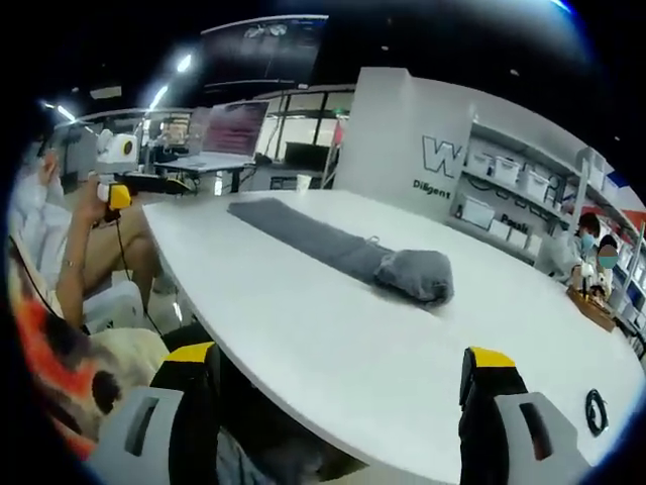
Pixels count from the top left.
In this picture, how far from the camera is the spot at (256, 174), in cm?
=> about 223.2 cm
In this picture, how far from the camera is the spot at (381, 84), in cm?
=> about 230.2 cm
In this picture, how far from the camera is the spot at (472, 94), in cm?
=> about 177.7 cm
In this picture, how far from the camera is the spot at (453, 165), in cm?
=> about 225.1 cm
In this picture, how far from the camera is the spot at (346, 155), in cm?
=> about 287.2 cm
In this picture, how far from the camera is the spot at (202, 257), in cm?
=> about 30.8 cm
